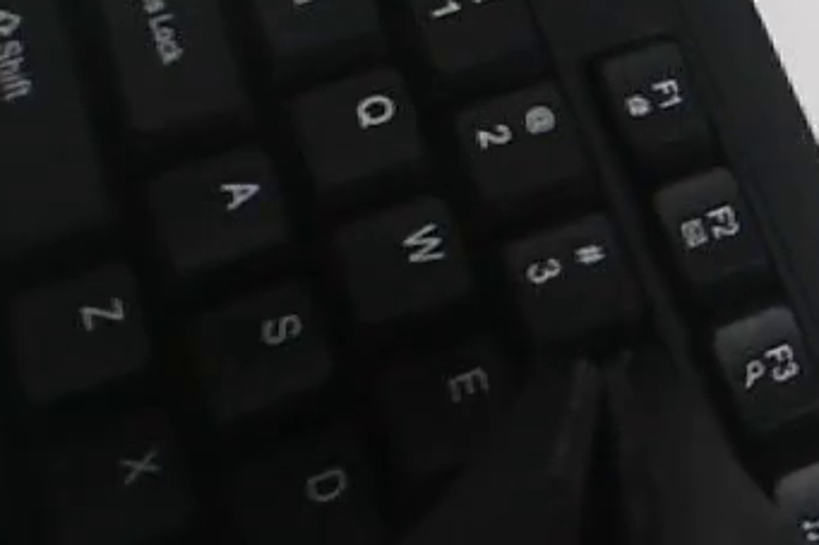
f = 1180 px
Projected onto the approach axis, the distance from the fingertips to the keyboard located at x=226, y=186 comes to 3.9 cm.
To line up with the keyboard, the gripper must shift left.
